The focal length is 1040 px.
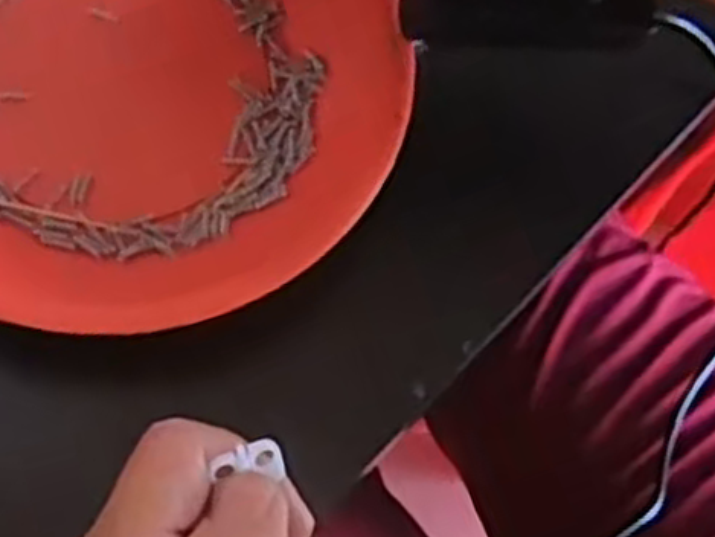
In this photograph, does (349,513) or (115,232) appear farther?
(349,513)

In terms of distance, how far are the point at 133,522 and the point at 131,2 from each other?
21.3cm

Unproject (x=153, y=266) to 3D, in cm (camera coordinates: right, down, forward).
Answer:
(-6.5, -0.1, 32.5)

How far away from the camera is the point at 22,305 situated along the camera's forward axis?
300mm

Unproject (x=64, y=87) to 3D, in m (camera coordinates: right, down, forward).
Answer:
(-0.104, -0.064, 0.356)

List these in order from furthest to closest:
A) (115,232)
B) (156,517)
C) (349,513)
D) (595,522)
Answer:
(349,513) > (595,522) > (115,232) > (156,517)

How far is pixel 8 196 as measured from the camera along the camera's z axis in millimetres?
332

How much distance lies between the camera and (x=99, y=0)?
0.370 metres

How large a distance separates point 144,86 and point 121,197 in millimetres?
46

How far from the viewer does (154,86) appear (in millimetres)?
361

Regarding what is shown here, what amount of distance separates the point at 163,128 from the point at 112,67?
0.032 m

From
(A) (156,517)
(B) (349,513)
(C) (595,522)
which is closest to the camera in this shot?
(A) (156,517)

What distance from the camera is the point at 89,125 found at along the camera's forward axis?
0.351 metres

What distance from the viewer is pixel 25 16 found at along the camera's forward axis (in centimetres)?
36.2

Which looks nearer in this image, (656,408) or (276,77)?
(276,77)

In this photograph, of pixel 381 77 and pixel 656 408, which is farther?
pixel 656 408

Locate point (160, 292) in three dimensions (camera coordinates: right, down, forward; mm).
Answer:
(-61, 7, 315)

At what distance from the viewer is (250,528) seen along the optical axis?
0.755 feet

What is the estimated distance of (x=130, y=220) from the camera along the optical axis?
0.336 meters

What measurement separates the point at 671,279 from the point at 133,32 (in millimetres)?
308

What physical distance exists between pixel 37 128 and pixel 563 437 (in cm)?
28.3

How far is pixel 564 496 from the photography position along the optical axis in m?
0.501

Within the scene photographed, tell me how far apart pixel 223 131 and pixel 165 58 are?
3.8 centimetres
